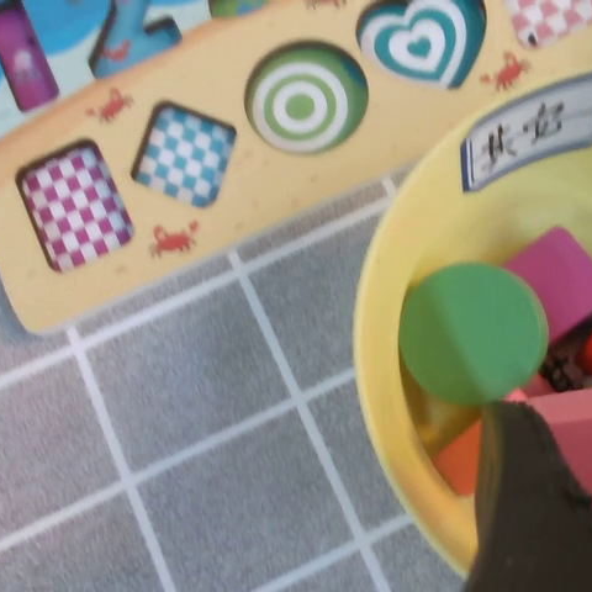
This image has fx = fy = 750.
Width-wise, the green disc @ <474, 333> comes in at 3cm.
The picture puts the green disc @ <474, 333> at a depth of 17cm.
